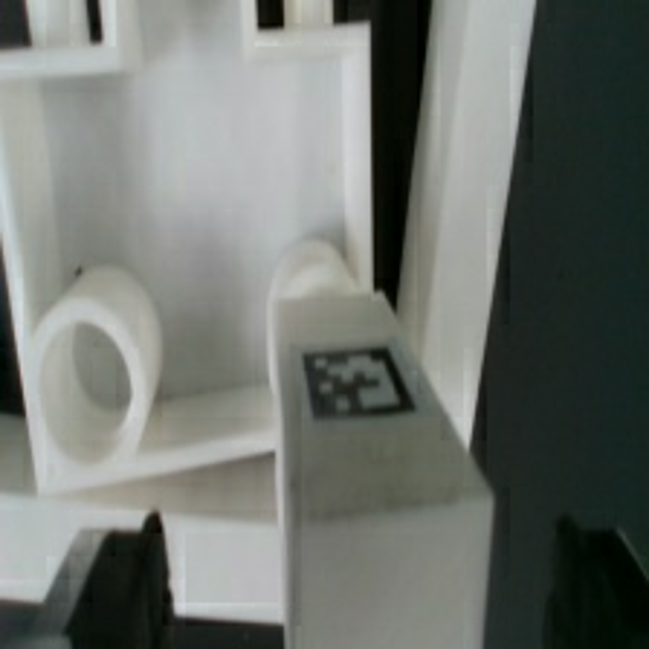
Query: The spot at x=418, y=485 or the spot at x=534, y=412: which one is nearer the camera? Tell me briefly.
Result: Going with the spot at x=418, y=485.
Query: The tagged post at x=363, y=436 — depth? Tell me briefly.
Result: Around 8.2 centimetres.
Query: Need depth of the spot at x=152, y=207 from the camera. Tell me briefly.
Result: The spot at x=152, y=207 sits about 15.3 centimetres away.
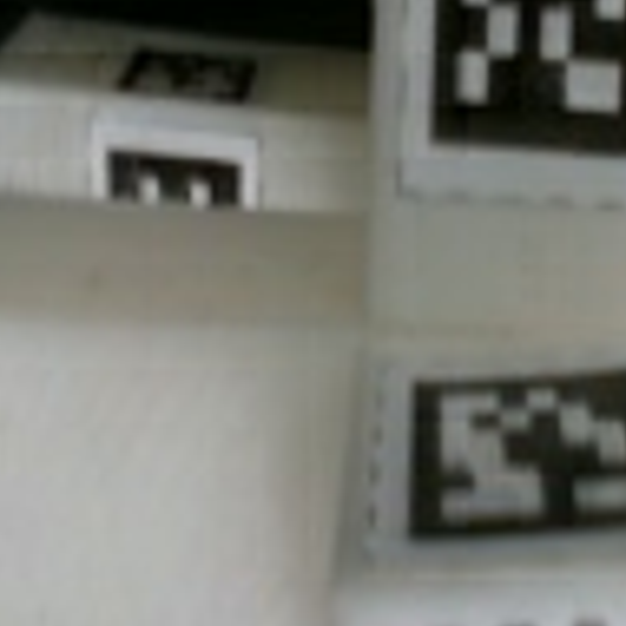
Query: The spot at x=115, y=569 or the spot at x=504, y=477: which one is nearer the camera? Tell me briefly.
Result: Going with the spot at x=504, y=477.
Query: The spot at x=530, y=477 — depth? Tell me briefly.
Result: Around 7.6 centimetres.
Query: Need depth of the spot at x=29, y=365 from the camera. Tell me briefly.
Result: The spot at x=29, y=365 sits about 10.7 centimetres away.
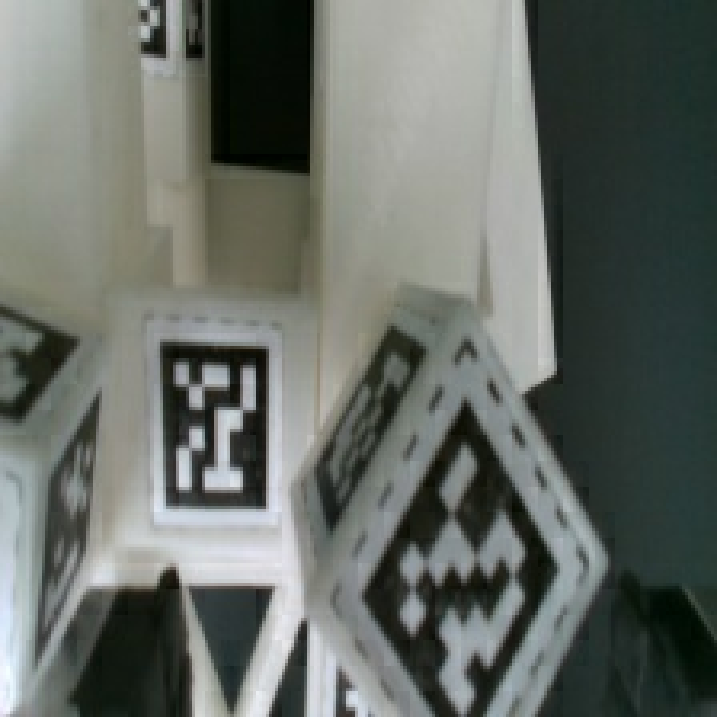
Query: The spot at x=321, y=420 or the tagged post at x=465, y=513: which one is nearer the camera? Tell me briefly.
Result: Going with the tagged post at x=465, y=513.
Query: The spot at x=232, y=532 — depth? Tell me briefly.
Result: Around 10.4 centimetres.
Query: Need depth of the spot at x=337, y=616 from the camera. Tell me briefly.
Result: The spot at x=337, y=616 sits about 6.3 centimetres away.
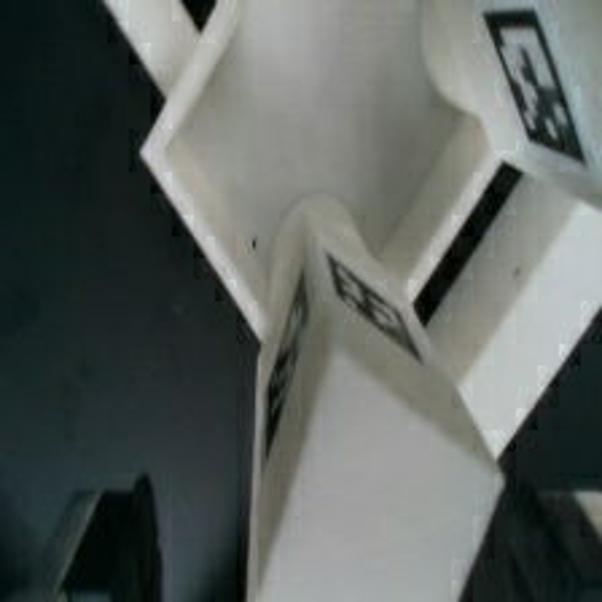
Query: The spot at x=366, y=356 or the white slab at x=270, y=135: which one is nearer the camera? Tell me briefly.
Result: Going with the spot at x=366, y=356.
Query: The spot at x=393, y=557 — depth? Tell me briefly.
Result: Around 6.7 centimetres.
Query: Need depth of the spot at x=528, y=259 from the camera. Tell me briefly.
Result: The spot at x=528, y=259 sits about 13.5 centimetres away.
